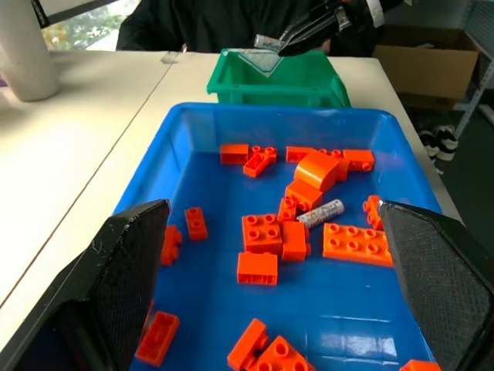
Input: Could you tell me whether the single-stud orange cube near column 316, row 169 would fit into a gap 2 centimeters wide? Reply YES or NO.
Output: NO
